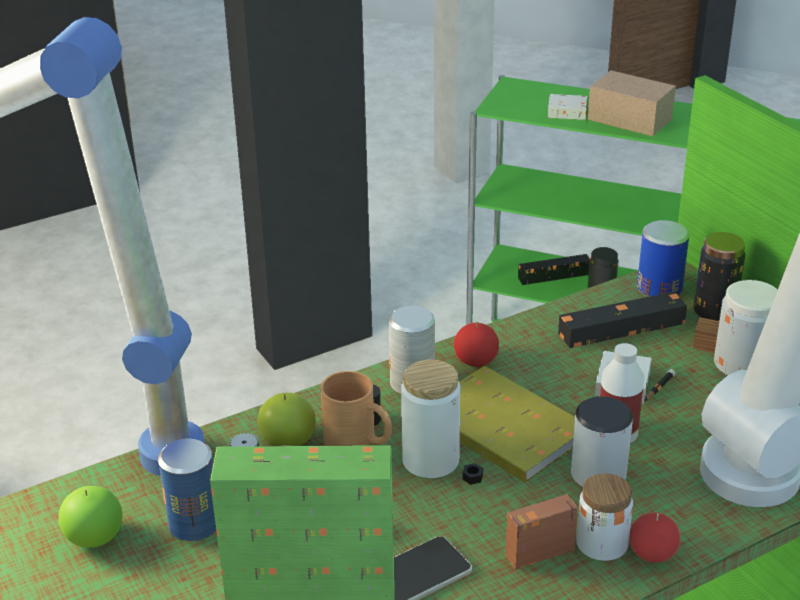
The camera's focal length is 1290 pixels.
lens-to-phone @ (428,569) distance	159 centimetres.
the jar @ (742,323)–the phone @ (428,569) distance	61 centimetres.
the box @ (622,319) vs the spot at (62,534) nearer	The spot at (62,534).
shallower of the spot at (656,283) and the spot at (335,584)	The spot at (335,584).
